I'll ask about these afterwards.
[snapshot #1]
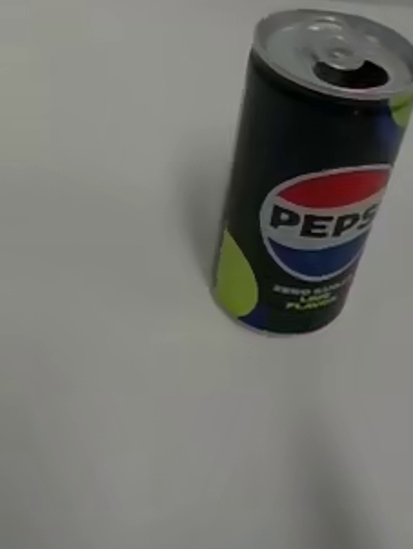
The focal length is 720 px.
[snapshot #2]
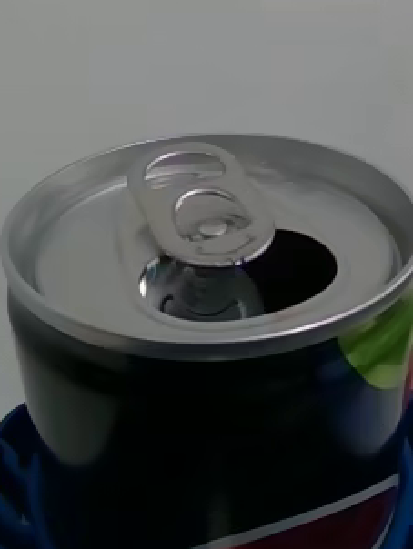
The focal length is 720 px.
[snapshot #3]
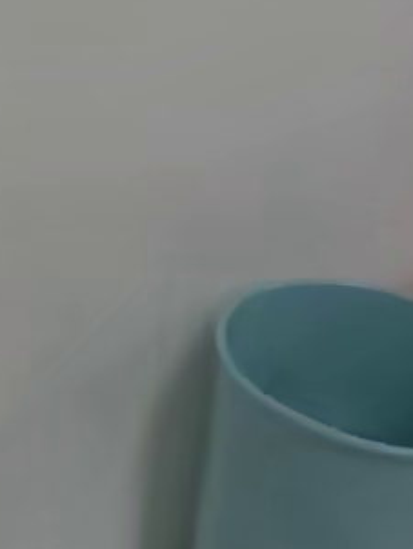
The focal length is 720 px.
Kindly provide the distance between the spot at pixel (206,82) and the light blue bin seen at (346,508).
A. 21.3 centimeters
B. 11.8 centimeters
A. 21.3 centimeters
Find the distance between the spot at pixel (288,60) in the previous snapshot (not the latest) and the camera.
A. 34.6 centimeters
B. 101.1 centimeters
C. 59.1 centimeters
A. 34.6 centimeters
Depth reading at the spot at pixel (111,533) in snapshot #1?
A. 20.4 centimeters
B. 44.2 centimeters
A. 20.4 centimeters
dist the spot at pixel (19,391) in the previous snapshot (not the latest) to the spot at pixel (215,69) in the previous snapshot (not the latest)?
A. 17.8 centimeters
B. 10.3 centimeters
A. 17.8 centimeters
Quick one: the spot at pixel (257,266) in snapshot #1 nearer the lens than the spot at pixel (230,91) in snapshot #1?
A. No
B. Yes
B. Yes
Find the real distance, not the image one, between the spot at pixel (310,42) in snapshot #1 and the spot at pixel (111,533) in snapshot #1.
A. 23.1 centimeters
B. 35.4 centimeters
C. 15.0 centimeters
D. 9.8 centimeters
C. 15.0 centimeters
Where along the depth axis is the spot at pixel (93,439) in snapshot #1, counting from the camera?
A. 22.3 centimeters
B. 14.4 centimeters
A. 22.3 centimeters
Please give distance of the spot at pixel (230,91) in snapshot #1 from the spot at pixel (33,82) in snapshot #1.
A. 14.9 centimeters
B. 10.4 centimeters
B. 10.4 centimeters
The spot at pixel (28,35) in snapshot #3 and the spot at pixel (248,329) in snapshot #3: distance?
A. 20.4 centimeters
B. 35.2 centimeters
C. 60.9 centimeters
A. 20.4 centimeters
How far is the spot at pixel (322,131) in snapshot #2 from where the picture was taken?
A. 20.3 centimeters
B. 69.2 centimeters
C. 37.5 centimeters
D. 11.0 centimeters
C. 37.5 centimeters
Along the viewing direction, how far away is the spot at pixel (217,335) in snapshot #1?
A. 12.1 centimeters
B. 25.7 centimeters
B. 25.7 centimeters
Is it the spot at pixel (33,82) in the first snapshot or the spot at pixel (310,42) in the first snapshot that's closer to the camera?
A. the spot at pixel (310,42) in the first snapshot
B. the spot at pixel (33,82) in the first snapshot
A. the spot at pixel (310,42) in the first snapshot
